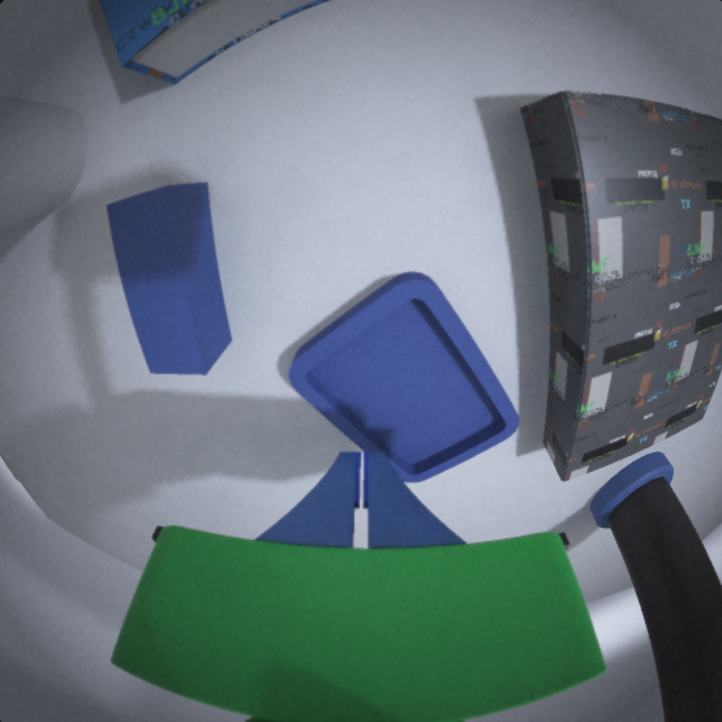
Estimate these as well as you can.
<question>From this vantage point, how far off is the block near (171, 276)?</question>
<answer>0.094 meters.</answer>
<question>From this vantage point, how far off is the tray near (405, 381)?</question>
<answer>0.145 meters.</answer>
<question>From this vantage point, how far off is the book near (628, 270)?</question>
<answer>0.082 meters.</answer>
<question>From this vantage point, how far off is point (588, 518)?</question>
<answer>0.229 meters.</answer>
